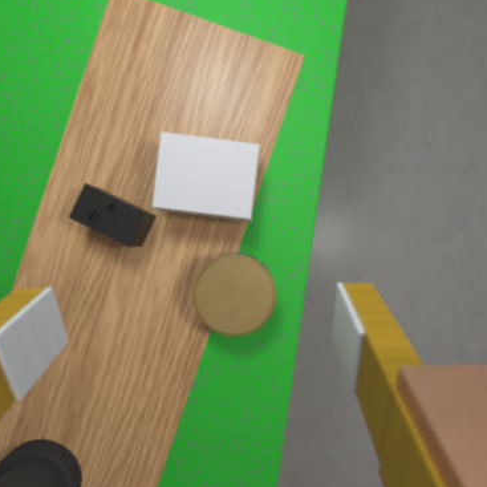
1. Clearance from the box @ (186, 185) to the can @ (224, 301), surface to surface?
1.4 inches
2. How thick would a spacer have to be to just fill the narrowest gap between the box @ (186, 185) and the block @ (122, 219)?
0.4 inches
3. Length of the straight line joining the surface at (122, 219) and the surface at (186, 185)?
2.8 inches
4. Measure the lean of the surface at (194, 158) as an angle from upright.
90°
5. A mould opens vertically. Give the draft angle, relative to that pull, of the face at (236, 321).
90°
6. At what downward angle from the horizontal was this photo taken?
88°
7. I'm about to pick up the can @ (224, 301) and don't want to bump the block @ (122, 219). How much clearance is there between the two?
2.8 inches
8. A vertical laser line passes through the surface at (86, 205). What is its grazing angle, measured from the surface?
89°
